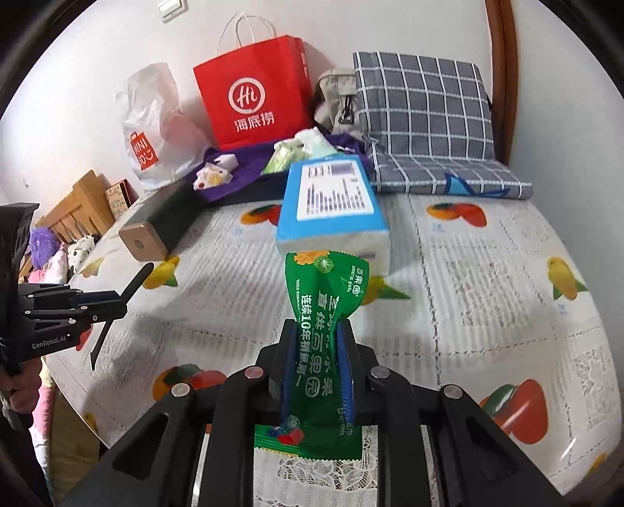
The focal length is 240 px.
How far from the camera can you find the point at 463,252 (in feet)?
0.704

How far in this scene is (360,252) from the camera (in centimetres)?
18.9

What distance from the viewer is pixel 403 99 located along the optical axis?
32.4 centimetres

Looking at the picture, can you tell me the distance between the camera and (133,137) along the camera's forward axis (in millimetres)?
385

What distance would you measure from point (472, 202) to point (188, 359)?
0.377 meters

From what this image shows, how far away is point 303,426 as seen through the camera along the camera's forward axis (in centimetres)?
8.7

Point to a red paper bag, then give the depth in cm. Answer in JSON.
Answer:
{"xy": [253, 89], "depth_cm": 38.7}

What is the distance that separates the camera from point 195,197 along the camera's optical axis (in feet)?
1.113

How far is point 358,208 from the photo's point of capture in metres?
0.192

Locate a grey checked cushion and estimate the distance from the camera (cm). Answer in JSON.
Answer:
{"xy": [426, 112], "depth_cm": 33.3}

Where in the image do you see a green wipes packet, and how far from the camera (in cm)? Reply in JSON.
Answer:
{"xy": [323, 311], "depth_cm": 12.1}

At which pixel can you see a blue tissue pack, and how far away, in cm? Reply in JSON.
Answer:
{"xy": [332, 210], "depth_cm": 19.4}

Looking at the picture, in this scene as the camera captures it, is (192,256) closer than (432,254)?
No

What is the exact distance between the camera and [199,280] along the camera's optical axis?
0.801 ft

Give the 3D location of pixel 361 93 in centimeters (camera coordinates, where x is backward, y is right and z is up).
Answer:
(-33.0, 7.5, 29.4)

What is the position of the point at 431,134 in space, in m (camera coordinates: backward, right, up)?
(-0.352, 0.205, 0.236)

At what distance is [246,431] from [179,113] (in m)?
0.644

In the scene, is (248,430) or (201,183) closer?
(248,430)

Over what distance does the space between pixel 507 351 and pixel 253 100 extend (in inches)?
22.47

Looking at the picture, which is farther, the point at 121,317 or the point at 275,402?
the point at 121,317

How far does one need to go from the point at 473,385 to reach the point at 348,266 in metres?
0.124
